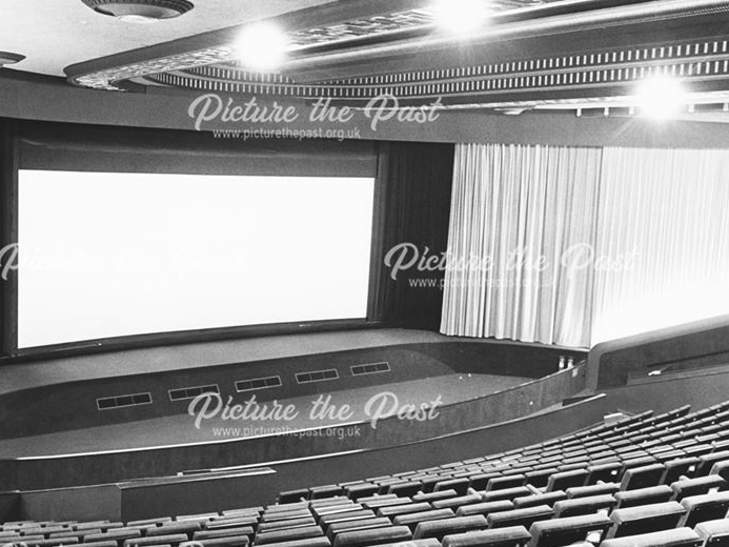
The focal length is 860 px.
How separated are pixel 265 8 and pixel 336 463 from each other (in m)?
5.49

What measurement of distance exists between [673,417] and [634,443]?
7.50 ft

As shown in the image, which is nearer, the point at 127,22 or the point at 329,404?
the point at 127,22

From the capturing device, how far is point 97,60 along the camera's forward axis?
961cm

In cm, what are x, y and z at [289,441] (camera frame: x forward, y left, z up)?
(1124, 98, -220)

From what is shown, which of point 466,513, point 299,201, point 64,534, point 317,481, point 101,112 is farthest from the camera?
point 299,201

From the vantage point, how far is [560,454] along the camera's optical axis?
28.8 ft

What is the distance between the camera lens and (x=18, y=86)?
36.0 feet

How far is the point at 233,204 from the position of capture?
14732 millimetres

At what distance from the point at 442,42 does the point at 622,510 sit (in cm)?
488

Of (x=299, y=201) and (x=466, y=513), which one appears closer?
(x=466, y=513)

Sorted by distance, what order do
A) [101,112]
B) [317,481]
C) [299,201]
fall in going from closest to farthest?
[317,481], [101,112], [299,201]

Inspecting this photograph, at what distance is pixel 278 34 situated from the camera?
273 inches

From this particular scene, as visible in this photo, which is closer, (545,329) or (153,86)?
(153,86)

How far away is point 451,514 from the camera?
17.6 ft

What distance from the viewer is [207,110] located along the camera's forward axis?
13295 millimetres

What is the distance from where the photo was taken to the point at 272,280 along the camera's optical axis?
1560cm

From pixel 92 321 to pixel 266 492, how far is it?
5.94 meters

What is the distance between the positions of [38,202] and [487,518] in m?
9.58

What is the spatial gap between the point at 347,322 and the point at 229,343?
2.67 metres

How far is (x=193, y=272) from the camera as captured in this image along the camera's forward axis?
14487 mm

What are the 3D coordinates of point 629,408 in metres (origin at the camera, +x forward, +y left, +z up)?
(12.33, -3.73, -1.90)

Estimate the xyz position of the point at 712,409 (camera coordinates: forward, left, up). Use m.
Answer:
(10.13, -4.00, -1.57)
